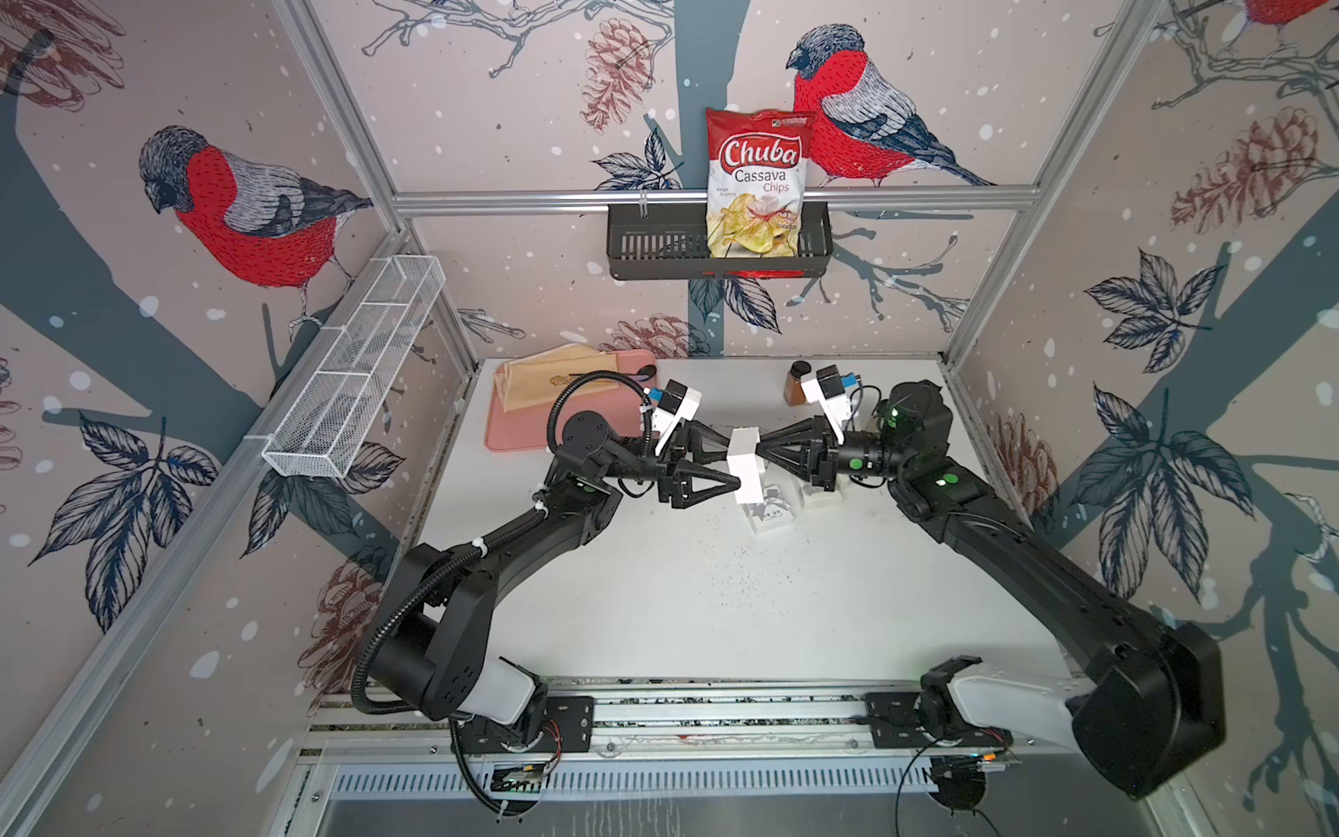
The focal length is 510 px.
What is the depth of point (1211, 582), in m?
0.651
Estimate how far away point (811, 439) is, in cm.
62.7
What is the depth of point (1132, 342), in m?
0.753
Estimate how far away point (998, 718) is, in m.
0.578
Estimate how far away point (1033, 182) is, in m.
0.929
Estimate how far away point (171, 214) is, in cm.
56.4
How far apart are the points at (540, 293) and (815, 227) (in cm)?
59.9
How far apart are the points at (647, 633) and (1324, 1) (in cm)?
111.7
